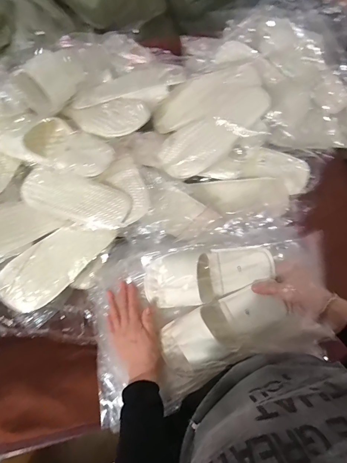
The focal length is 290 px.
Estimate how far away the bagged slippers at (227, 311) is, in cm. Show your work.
Edges: (96, 333), (333, 333)
Actual span across the view: about 42.7 cm
Apparent span = 333 - 96 = 237 px
Distance from the camera = focal length * actual span / apparent span = 290 * 42.7 / 237 = 52.2 cm
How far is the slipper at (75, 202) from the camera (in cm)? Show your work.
Edges: (23, 182), (127, 216)
Actual span across the view: about 20.5 cm
Apparent span = sqrt((127 - 23)^2 + (216 - 182)^2) = 109 px
Distance from the camera = focal length * actual span / apparent span = 290 * 20.5 / 109 = 54.5 cm
